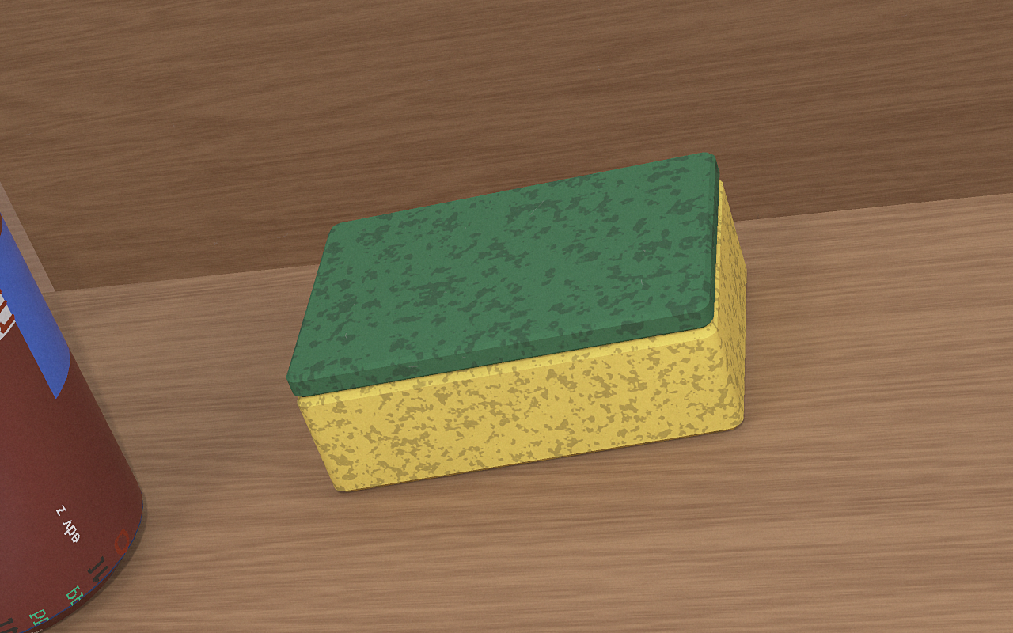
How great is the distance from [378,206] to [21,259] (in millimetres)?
429

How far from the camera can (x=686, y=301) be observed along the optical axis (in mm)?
444

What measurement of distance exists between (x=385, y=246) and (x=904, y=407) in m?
0.125

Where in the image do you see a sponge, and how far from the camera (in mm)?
(525, 326), 454 mm

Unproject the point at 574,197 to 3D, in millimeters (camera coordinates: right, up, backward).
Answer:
(15, 27, -490)

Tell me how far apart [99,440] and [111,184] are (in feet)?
1.480

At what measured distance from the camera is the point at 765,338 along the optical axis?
1.590 feet

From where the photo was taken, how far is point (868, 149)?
0.809 meters

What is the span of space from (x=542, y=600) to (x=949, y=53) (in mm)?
403

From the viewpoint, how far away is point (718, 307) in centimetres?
45.3

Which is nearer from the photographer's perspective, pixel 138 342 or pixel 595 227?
pixel 595 227

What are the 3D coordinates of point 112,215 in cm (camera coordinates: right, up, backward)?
(-16.9, 4.3, -92.1)

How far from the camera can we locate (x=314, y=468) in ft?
1.623

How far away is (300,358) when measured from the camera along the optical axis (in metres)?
0.469

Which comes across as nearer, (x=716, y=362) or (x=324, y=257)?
(x=716, y=362)

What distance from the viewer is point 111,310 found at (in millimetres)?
579

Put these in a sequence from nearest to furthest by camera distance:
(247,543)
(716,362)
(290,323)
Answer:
(716,362)
(247,543)
(290,323)

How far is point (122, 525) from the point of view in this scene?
478 millimetres
